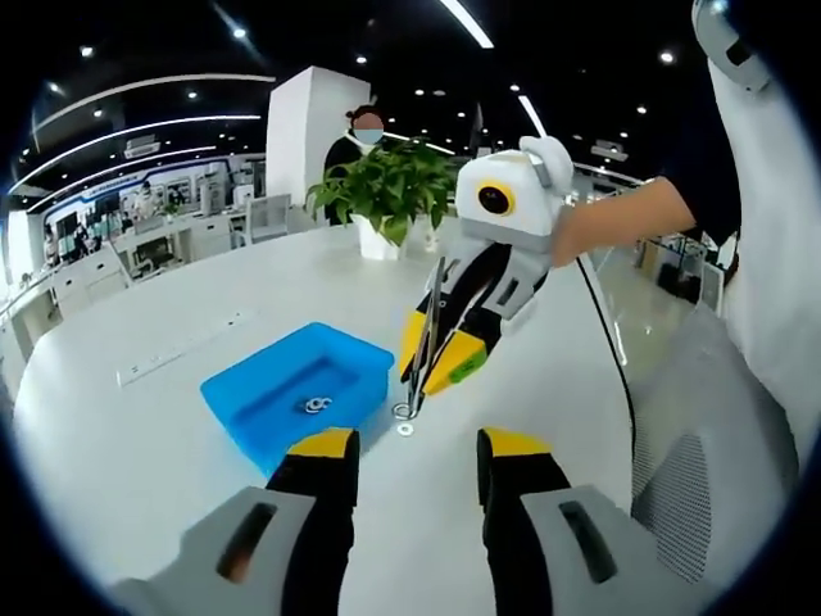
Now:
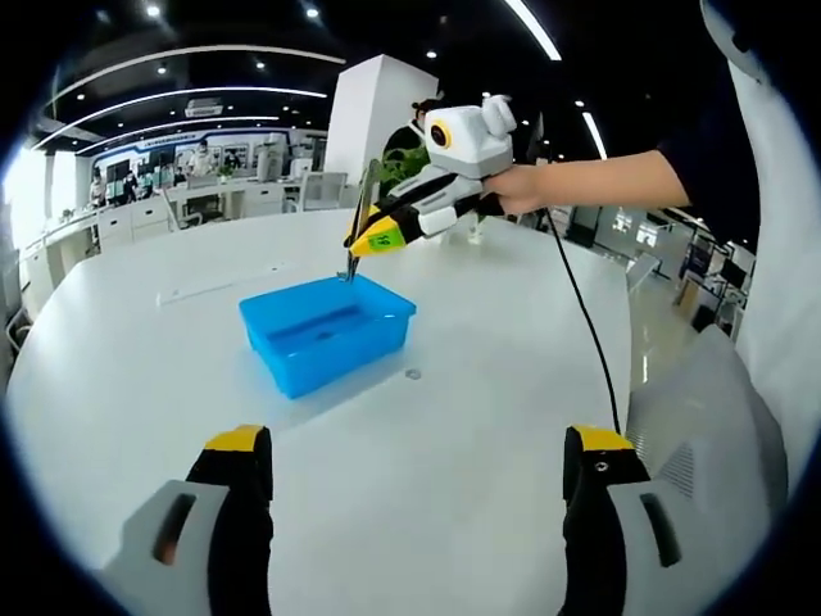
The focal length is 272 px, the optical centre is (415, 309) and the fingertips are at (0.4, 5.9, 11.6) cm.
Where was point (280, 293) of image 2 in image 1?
[242, 364]
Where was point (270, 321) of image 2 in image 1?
[236, 400]
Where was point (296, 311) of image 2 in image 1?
[263, 380]
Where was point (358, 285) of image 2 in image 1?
[324, 336]
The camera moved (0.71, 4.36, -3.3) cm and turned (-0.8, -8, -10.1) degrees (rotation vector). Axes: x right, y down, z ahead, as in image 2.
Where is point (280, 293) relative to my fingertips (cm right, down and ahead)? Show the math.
In image 1: (242, 364)
Lens distortion: too large to triangulate
Depth by eye ≈ 28.6 cm
Right of the camera ≈ -15.7 cm
Down from the camera ≈ -1.8 cm
Offset = (right, down, depth) - fingertips = (-15.7, -1.8, 28.6) - (0.4, 5.9, 11.6) = (-16.1, -7.7, 17.0) cm
If I closed now, would that point be between the fingertips? no
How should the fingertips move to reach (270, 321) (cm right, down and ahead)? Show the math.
In image 1: (236, 400)
Lens distortion: too large to triangulate
Depth by eye ≈ 28.4 cm
Right of the camera ≈ -17.0 cm
Down from the camera ≈ 1.4 cm
Offset = (right, down, depth) - fingertips = (-17.0, 1.4, 28.4) - (0.4, 5.9, 11.6) = (-17.4, -4.5, 16.8) cm
If I closed now, would that point be between the fingertips? no
